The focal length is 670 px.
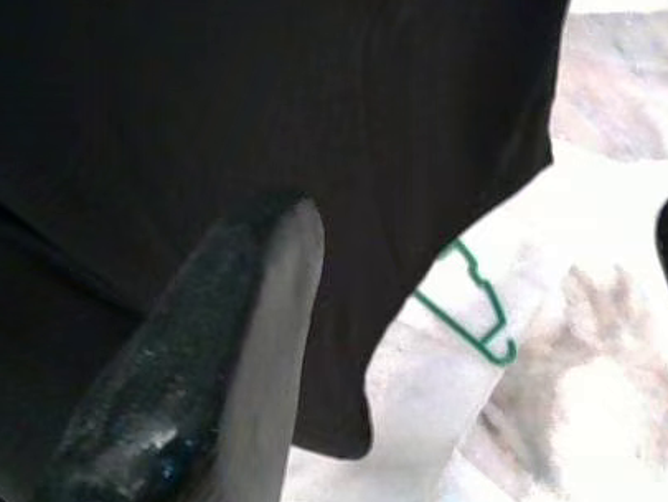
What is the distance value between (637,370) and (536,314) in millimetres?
111

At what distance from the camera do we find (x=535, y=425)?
2.041 ft

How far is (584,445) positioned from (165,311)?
0.616m

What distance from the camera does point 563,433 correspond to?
61.2 cm

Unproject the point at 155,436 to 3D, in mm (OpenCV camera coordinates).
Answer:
(-14, 15, 56)

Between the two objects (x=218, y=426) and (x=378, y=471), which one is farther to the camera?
(x=378, y=471)

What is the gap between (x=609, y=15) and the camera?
2.624ft

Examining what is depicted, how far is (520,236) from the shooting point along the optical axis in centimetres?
71.4

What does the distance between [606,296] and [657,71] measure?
0.292 meters

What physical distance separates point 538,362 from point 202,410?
642 millimetres

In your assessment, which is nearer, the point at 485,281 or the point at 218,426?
the point at 218,426

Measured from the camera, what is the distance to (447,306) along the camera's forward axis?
2.291 feet

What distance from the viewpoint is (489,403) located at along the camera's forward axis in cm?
64.3

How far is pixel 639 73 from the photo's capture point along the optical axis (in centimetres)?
75.8

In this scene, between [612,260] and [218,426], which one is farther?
[612,260]

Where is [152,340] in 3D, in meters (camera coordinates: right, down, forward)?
(-0.017, 0.008, 0.063)

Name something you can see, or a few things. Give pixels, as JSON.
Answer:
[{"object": "green hanger", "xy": [472, 304]}]

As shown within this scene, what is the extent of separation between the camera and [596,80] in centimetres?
76.8
